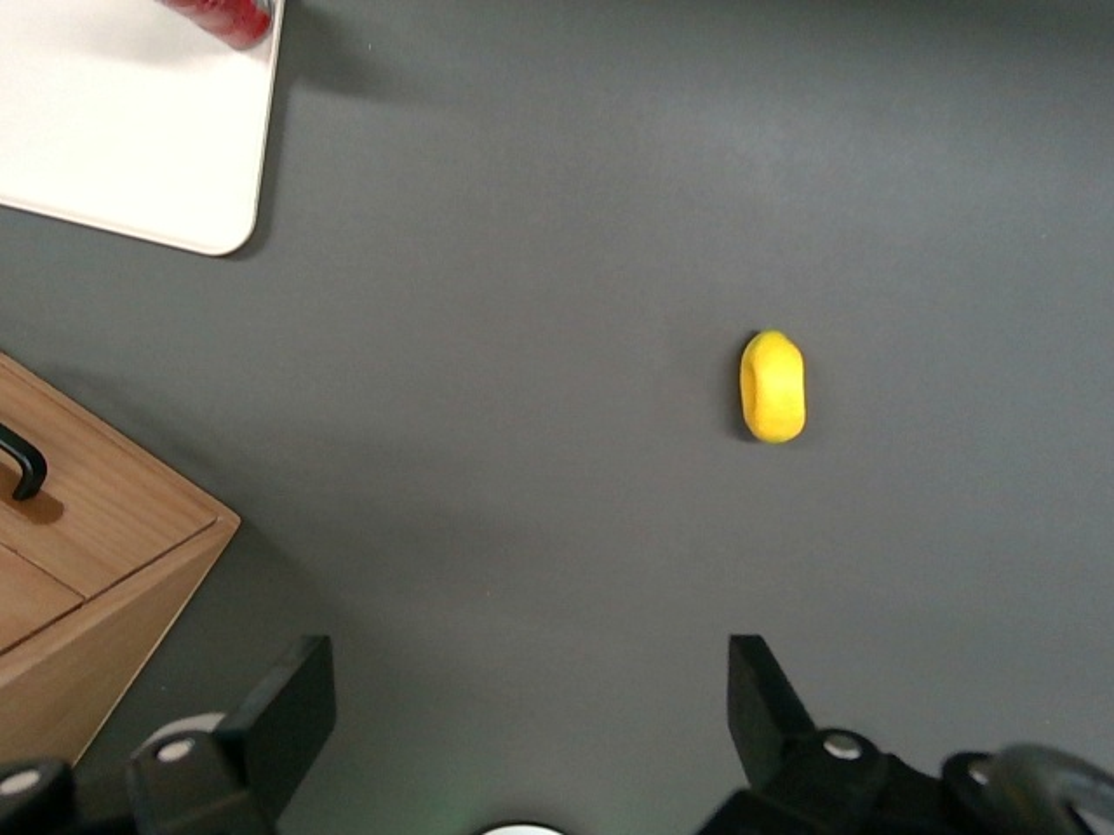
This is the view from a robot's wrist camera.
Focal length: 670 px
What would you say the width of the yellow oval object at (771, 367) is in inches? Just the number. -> 1.7
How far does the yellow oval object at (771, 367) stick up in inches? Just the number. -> 2.0
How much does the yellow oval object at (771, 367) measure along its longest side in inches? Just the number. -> 3.3
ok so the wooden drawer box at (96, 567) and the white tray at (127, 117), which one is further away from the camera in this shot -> white tray
